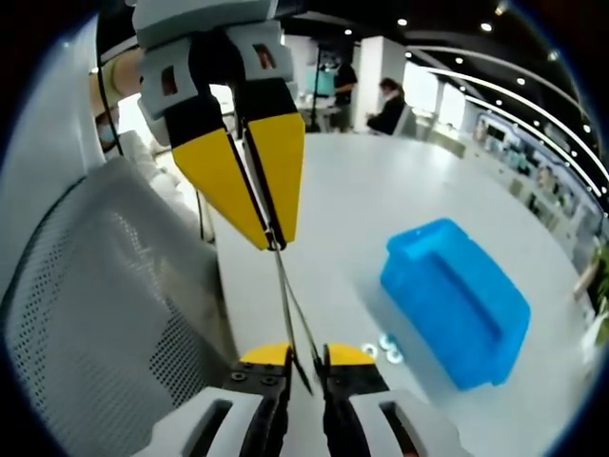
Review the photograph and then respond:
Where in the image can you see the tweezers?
[285, 306]

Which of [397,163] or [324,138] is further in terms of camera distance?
[324,138]

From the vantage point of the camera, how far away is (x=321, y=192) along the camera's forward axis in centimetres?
33.5

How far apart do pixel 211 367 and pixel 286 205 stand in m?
0.157

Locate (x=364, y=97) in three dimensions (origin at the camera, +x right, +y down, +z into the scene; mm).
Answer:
(1122, -2832, 3040)

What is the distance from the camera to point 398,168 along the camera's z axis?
18.69 inches

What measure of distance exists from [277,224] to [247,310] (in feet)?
0.428

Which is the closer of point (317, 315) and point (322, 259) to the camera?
point (317, 315)

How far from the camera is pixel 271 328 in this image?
0.528 ft

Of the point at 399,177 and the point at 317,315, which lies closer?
the point at 317,315

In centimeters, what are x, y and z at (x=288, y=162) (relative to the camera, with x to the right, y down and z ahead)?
(-0.6, -2.9, 6.7)

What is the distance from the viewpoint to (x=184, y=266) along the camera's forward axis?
0.179 metres

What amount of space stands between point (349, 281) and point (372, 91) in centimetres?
401.5

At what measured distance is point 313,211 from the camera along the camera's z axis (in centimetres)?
29.2

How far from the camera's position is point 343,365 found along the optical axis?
0.076 metres

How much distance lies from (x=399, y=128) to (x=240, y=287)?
1701 millimetres

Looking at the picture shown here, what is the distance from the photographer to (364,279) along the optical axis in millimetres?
206

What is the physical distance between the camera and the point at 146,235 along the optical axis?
0.141 meters
